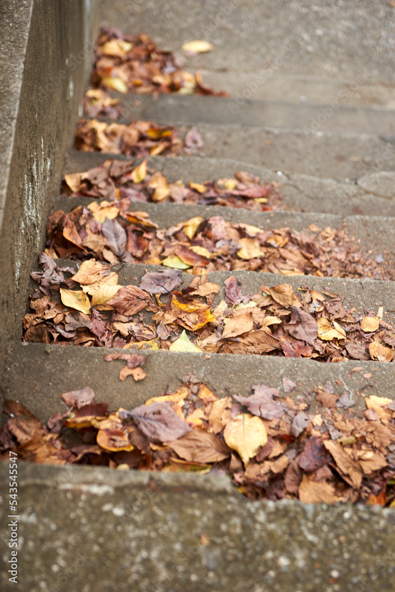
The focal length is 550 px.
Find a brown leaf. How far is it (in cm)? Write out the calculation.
Pixel: (157, 422)
Opposite edges: (119, 411), (190, 431)
Size in pixels = √((190 - 119)² + (431 - 411)²) = 74 px
Physical size ≈ 10.5 cm
Distance from the camera = focal length · physical size / size in pixels = 550 · 10.5 / 74 = 78.0 cm
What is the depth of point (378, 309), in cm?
102.3
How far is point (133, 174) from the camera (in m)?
1.30
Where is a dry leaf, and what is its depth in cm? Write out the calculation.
Pixel: (200, 447)
Opposite edges: (164, 443), (230, 451)
Size in pixels = √((230 - 164)² + (451 - 443)²) = 66 px
Physical size ≈ 9.3 cm
Distance from the camera = focal length · physical size / size in pixels = 550 · 9.3 / 66 = 77.5 cm
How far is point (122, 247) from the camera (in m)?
1.09
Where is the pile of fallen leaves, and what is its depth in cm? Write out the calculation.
Pixel: (163, 190)
Opposite edges: (66, 179), (279, 195)
Size in pixels = √((279 - 66)² + (195 - 179)²) = 214 px
Physical size ≈ 50.9 cm
Distance from the camera = focal length · physical size / size in pixels = 550 · 50.9 / 214 = 130.8 cm
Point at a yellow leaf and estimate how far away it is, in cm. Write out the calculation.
Pixel: (245, 435)
Opposite edges: (243, 413), (246, 465)
Size in pixels = √((246 - 243)² + (465 - 413)²) = 52 px
Physical size ≈ 7.5 cm
Distance from the camera = focal length · physical size / size in pixels = 550 · 7.5 / 52 = 79.3 cm
